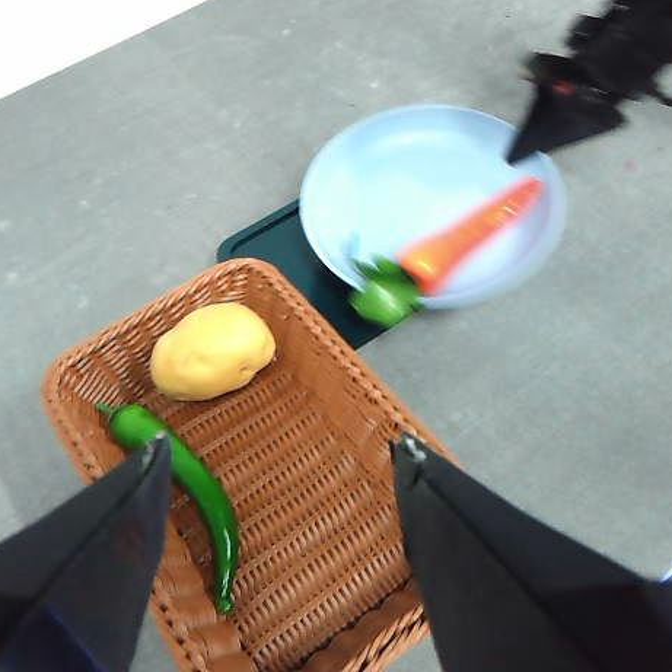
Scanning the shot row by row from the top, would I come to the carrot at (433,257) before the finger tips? Yes.
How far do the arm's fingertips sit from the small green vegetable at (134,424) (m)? 0.358 metres.
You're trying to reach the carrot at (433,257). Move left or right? Right.
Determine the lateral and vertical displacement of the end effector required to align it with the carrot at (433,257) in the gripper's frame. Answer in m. 0.123 metres to the right / 0.068 metres down.
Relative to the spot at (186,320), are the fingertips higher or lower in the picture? Lower.
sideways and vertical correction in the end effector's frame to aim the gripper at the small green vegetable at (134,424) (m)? 0.106 metres to the left / 0.161 metres down.
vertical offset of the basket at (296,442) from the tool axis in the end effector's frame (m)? 0.179 metres down.
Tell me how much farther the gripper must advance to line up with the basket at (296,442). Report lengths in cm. 30.7 centimetres.
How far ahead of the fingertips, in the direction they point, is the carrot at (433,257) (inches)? 16.3 inches.
